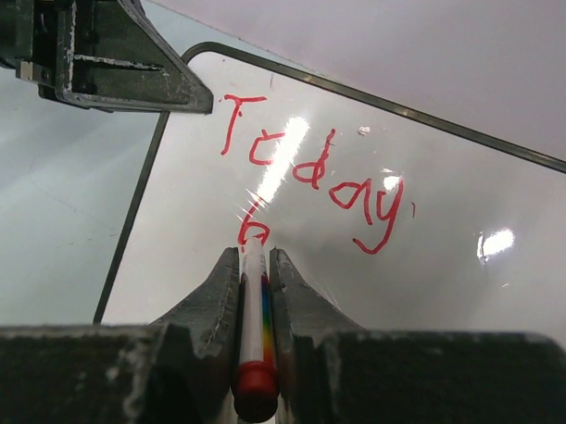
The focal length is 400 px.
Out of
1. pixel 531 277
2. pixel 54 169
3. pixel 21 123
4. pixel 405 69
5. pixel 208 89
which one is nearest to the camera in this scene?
pixel 531 277

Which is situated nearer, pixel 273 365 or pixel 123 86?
pixel 273 365

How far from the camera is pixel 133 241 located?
0.247 metres

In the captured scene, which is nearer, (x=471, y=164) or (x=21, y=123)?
(x=471, y=164)

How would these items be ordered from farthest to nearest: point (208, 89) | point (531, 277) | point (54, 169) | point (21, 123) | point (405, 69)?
point (405, 69) → point (21, 123) → point (54, 169) → point (208, 89) → point (531, 277)

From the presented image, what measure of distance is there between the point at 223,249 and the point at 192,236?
0.021m

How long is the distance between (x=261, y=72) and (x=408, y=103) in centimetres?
41.0

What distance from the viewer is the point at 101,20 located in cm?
21.6

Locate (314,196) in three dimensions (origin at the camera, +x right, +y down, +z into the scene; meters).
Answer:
(0.017, -0.009, 0.225)

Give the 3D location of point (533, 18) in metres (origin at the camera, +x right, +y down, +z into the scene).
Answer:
(0.276, -0.214, 0.455)

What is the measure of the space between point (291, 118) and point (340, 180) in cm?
4.4

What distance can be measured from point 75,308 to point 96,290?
0.81 inches

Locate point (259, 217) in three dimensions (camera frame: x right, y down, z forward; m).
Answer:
(-0.014, 0.003, 0.231)

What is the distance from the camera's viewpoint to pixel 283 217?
0.228 meters

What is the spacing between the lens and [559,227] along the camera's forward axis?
203 mm

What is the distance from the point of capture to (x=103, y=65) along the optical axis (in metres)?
0.220

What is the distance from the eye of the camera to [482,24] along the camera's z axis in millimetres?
482

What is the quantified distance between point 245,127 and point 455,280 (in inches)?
5.57

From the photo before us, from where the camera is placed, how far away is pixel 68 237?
1.100 feet

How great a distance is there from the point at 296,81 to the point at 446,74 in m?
0.389

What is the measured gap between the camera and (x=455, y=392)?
3.2cm

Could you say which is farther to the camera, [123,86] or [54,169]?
[54,169]

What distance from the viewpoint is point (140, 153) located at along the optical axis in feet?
1.386
